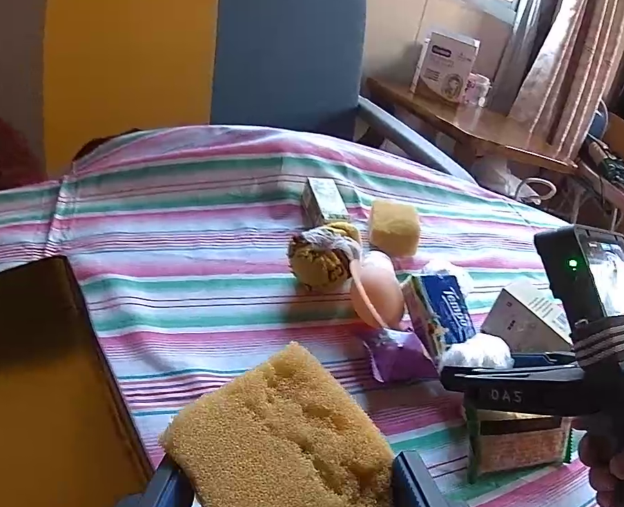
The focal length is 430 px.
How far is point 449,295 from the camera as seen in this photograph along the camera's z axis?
0.355 metres

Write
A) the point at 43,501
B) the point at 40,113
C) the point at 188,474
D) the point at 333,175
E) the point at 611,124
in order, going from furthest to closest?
1. the point at 611,124
2. the point at 40,113
3. the point at 333,175
4. the point at 43,501
5. the point at 188,474

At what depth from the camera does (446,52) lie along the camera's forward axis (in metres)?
1.153

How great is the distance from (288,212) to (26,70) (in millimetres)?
735

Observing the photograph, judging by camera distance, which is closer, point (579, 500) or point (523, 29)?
point (579, 500)

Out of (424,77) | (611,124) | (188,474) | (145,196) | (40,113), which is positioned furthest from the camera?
(611,124)

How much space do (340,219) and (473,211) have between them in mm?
290

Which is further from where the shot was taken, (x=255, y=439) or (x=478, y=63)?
(x=478, y=63)

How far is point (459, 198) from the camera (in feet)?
2.117

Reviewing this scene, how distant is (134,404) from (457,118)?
112.8cm

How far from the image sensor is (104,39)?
764 mm

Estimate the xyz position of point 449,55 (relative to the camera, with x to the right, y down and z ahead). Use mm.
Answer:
(411, -622, 1156)

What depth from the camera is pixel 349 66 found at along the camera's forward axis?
3.321 feet

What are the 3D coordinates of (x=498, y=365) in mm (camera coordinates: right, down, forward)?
(145, 80, 298)

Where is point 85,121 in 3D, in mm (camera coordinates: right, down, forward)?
(-486, -319, 822)

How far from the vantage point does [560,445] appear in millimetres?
263

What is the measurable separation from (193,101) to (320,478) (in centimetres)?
94.1

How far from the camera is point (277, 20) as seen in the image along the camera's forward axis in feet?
2.947

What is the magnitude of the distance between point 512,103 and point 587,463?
167.5 cm

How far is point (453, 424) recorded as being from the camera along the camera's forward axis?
11.28 inches

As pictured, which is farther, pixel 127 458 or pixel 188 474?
pixel 127 458

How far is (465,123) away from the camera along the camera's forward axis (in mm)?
1090

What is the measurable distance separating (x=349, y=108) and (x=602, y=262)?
940 millimetres
